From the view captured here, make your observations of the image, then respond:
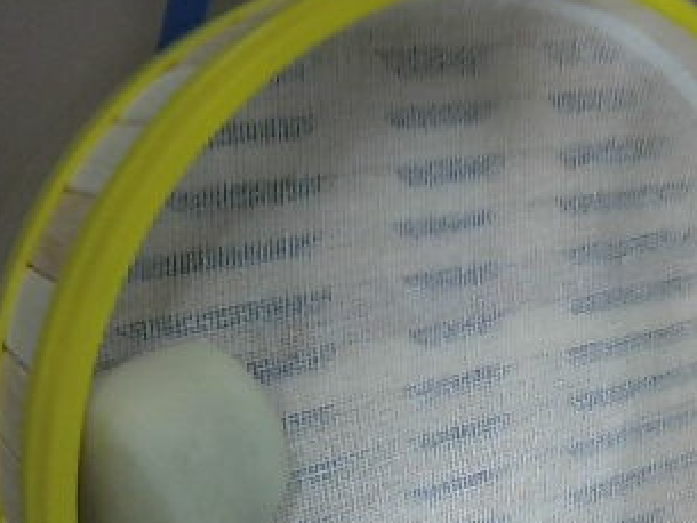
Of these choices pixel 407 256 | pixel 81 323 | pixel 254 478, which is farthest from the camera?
pixel 407 256

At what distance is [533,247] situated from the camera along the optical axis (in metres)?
0.28

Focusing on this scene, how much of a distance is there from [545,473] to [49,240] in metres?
0.15

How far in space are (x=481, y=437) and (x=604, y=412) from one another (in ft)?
0.14

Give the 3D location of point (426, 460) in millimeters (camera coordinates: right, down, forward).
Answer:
(21, 52, 278)

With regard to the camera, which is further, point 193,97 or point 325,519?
point 325,519

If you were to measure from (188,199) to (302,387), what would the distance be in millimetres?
56

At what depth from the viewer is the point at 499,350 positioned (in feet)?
0.93

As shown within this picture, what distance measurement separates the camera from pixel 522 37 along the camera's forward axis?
266mm

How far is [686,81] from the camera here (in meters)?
0.28

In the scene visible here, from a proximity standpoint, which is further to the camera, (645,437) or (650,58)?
(645,437)

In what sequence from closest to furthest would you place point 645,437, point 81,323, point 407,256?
point 81,323, point 407,256, point 645,437

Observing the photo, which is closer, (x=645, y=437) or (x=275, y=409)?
(x=275, y=409)

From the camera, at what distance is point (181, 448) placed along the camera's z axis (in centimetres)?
23.2

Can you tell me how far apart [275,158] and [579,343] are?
108 mm

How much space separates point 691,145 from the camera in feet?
0.97

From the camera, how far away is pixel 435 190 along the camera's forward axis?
10.53 inches

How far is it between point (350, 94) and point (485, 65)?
0.04m

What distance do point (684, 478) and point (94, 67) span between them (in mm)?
207

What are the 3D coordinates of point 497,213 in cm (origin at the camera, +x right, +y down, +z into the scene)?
(3.9, -1.3, 27.8)

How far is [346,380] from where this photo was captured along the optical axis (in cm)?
26.4

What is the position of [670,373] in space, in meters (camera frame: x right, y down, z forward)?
(0.096, 0.033, 0.310)

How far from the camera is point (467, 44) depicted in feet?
0.85
